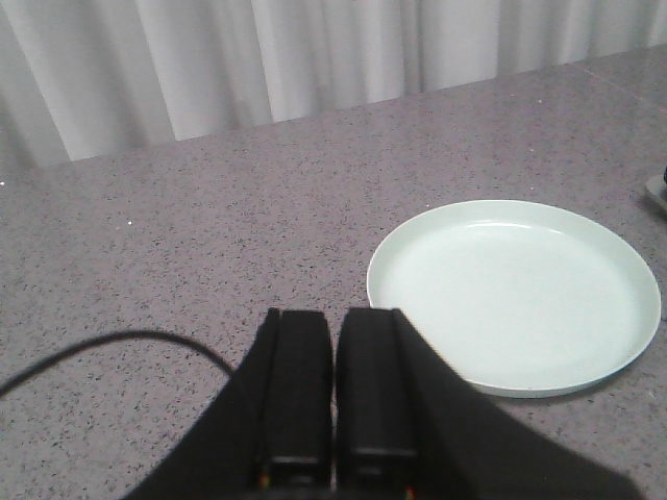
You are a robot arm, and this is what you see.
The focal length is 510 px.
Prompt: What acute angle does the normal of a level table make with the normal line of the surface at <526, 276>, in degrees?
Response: 1 deg

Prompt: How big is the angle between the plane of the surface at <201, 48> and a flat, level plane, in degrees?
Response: 87 deg

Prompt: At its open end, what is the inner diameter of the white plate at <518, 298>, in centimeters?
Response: 16.8 centimeters

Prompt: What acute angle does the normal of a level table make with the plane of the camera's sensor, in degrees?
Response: 38 deg

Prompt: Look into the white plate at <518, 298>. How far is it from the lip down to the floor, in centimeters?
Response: 1.7 centimeters

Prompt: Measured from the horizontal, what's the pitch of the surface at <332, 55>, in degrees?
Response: 87 deg

